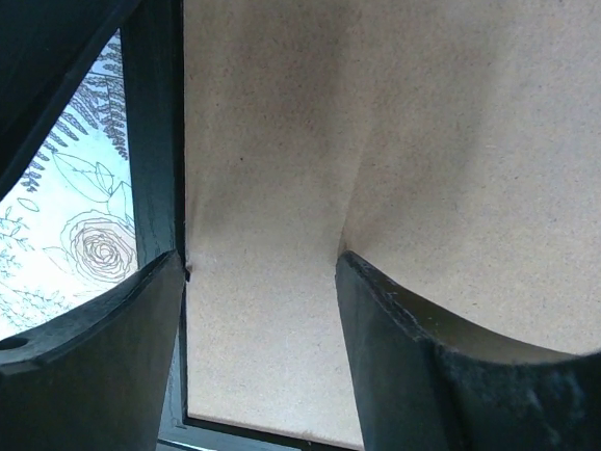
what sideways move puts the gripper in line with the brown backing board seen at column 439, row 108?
Measured sideways from the fingers, the position of the brown backing board seen at column 439, row 108 is 5.2 cm to the right.
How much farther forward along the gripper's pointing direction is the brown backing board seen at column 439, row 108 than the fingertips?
Looking down the gripper's axis, the fingertips are behind the brown backing board seen at column 439, row 108 by 2.3 cm.
